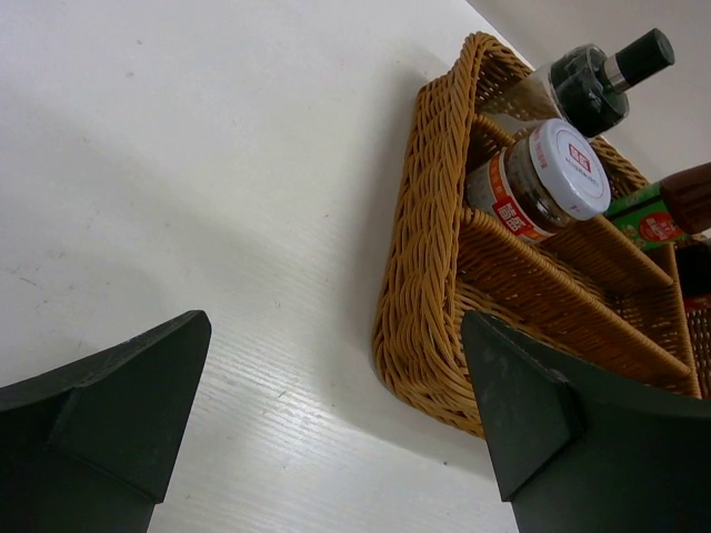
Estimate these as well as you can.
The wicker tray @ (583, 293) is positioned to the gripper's right.
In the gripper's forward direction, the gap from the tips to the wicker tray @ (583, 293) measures 8.7 cm.
